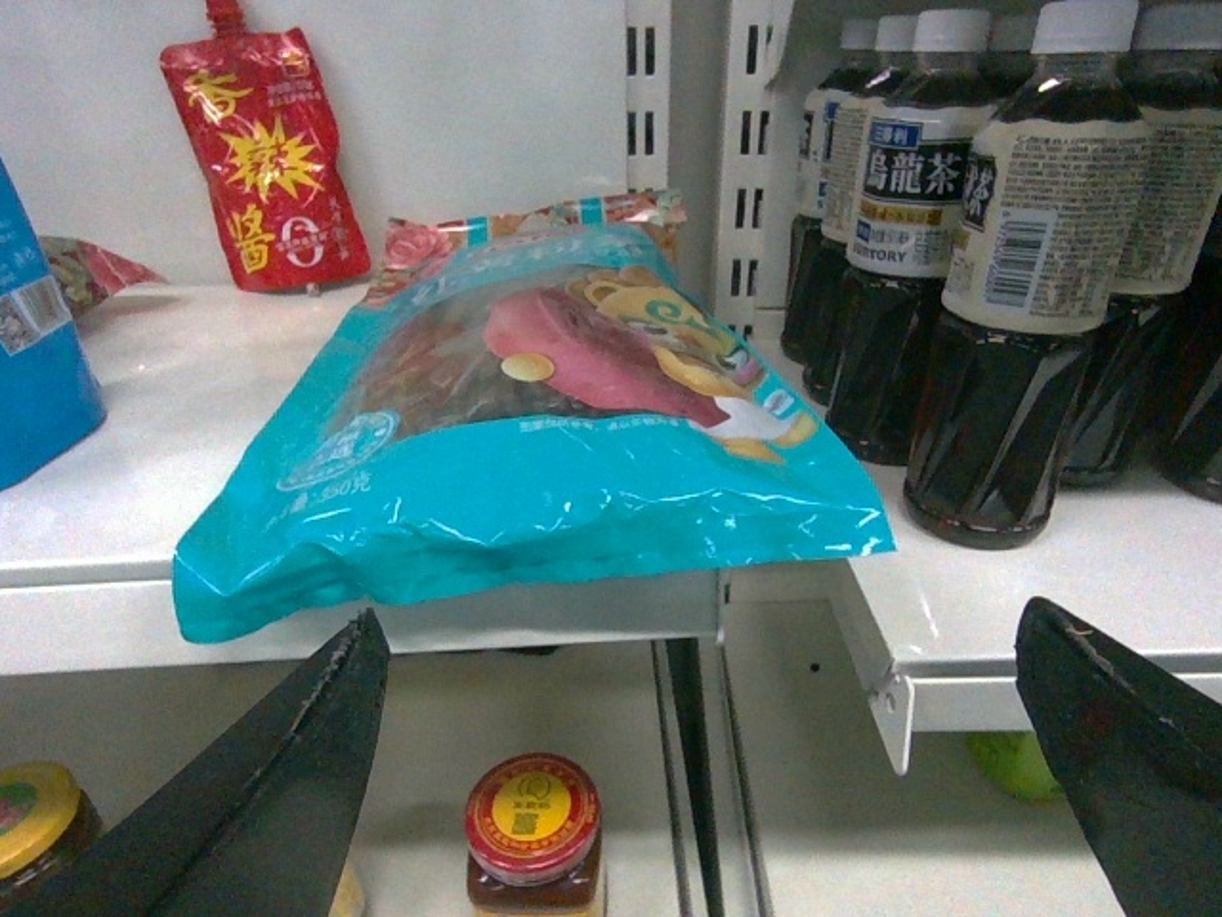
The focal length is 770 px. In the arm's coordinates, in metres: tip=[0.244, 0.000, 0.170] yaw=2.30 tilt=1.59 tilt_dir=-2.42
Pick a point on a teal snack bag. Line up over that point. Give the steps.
Teal snack bag: pixel (537, 440)
Where the gripper would land: (683, 887)
Error right in the image ~ -0.035 m
Error up in the image ~ 0.139 m
Image right, in the arm's axes = (cos(yaw), sin(yaw)) = (cos(2.30), sin(2.30)) = (-0.666, 0.746)
Image up, in the arm's axes = (-sin(yaw), cos(yaw)) = (-0.746, -0.666)
Move = error right * image right + error up * image up = -0.035 * (-0.666, 0.746) + 0.139 * (-0.746, -0.666) = (-0.080, -0.119) m
New position = tip + move = (0.244, 0.000) + (-0.080, -0.119) = (0.164, -0.119) m
Length of the move = sqrt((-0.080)**2 + (-0.119)**2) = 0.143 m
Lined up to begin with (within 0.02 m)? 0.143 >= 0.02, so no
